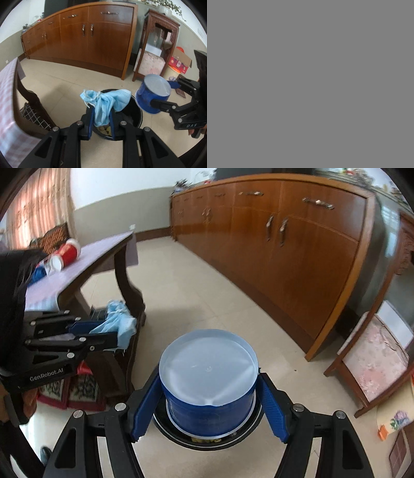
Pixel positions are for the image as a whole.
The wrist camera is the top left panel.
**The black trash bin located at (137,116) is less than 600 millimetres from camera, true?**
yes

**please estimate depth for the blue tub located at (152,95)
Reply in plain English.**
The blue tub located at (152,95) sits about 120 millimetres away.

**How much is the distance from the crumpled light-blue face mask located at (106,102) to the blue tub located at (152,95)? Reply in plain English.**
86 millimetres

